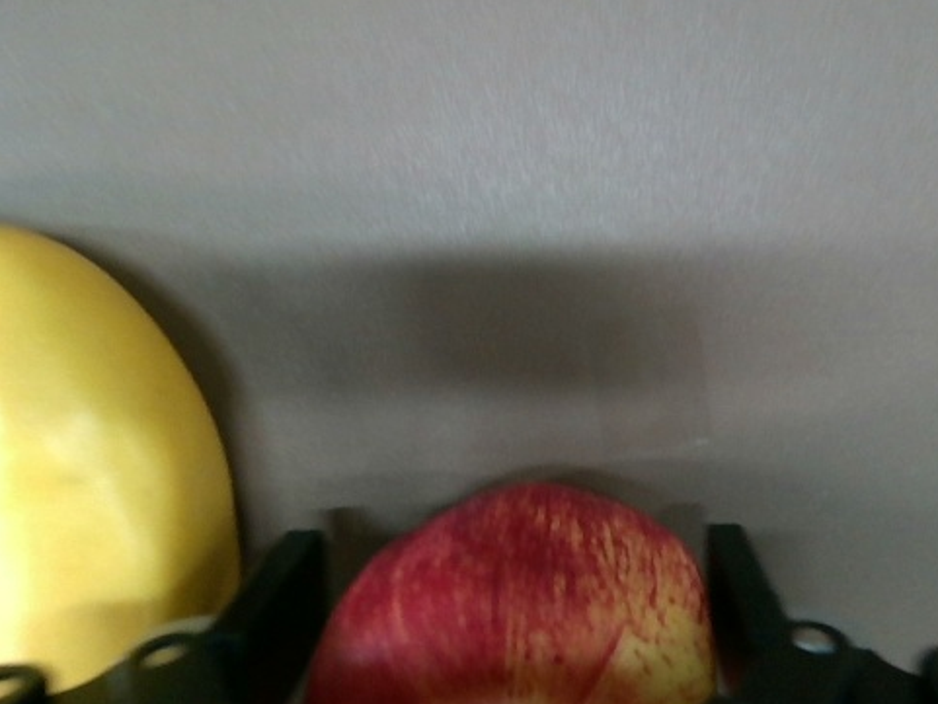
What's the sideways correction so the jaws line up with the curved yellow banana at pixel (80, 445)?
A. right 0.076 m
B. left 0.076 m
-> B
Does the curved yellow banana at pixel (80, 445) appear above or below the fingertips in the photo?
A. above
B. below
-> A
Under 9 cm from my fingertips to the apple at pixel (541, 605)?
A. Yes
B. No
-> A
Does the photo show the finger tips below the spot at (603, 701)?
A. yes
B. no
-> B
